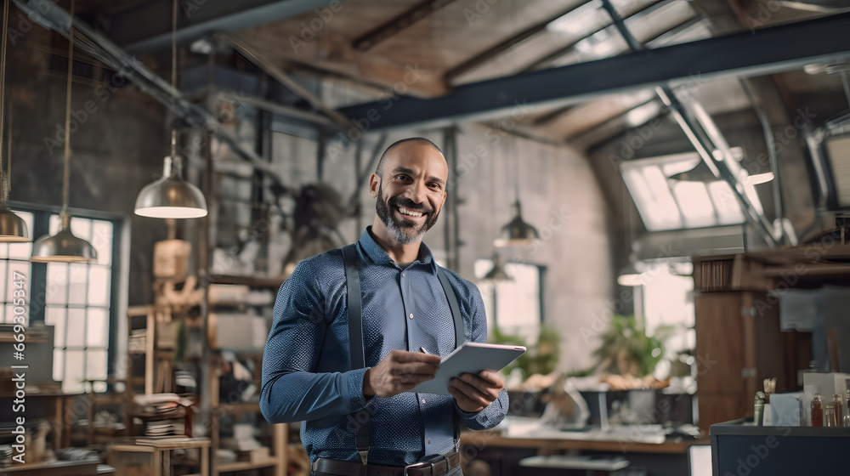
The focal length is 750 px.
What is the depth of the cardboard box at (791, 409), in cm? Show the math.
Opposite edges: (770, 407), (808, 407)
Physical size ≈ 18.9 cm
Size in pixels = 808 − 770 = 38 px
Depth = focal length × physical size ÷ size in pixels = 750 × 18.9 ÷ 38 = 373.0 cm
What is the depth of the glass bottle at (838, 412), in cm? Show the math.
Opposite edges: (836, 394), (839, 426)
Physical size ≈ 16.2 cm
Size in pixels = √((839 − 836)² + (426 − 394)²) = 32 px
Depth = focal length × physical size ÷ size in pixels = 750 × 16.2 ÷ 32 = 379.7 cm
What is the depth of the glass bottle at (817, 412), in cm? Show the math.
Opposite edges: (816, 394), (817, 427)
Physical size ≈ 16.3 cm
Size in pixels = √((817 − 816)² + (427 − 394)²) = 33 px
Depth = focal length × physical size ÷ size in pixels = 750 × 16.3 ÷ 33 = 370.5 cm
